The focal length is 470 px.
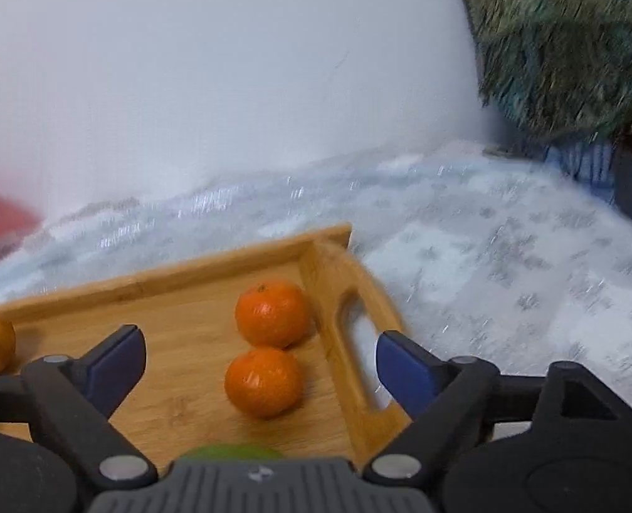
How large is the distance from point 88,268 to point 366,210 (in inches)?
10.83

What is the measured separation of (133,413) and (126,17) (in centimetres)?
52.0

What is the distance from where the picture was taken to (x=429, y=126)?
66.9 centimetres

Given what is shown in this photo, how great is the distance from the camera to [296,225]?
42.3cm

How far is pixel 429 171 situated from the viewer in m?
0.49

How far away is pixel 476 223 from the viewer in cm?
37.6

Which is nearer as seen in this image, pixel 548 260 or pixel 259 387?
pixel 259 387

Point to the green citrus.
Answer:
[234,451]

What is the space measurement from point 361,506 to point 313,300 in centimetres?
24.4

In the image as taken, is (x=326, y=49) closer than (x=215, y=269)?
No

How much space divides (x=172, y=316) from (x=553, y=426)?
0.906 feet

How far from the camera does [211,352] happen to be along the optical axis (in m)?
0.27

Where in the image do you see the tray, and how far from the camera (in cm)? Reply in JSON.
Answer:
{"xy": [180, 317], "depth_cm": 30.5}

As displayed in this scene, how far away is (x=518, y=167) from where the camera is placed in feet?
1.53

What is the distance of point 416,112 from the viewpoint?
2.149ft

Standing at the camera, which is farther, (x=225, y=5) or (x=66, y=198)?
(x=66, y=198)

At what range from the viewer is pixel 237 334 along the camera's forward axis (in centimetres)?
28.3

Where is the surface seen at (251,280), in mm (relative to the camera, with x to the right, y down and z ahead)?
(-46, 18, 330)

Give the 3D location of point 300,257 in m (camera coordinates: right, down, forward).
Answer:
(-0.011, 0.000, 0.341)
